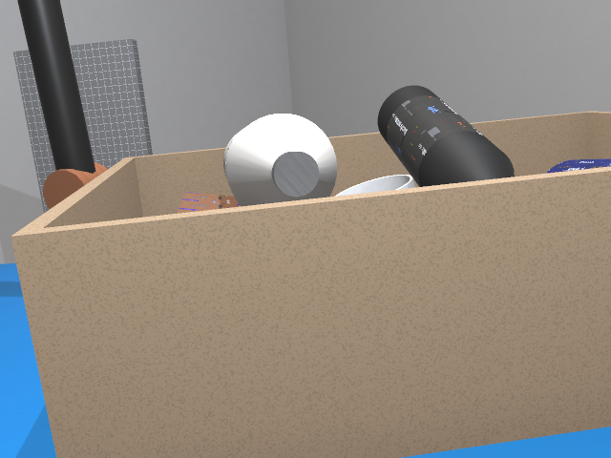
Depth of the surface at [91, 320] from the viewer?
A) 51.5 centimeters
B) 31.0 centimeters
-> B) 31.0 centimeters
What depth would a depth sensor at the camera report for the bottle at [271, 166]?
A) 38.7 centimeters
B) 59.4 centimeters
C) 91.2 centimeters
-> A) 38.7 centimeters
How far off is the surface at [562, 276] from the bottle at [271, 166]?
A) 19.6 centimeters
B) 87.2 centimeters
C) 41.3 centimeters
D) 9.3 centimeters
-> A) 19.6 centimeters
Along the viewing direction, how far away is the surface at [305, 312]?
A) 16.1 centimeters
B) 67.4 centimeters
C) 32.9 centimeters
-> C) 32.9 centimeters
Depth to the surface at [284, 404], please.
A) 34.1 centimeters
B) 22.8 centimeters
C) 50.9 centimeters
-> A) 34.1 centimeters
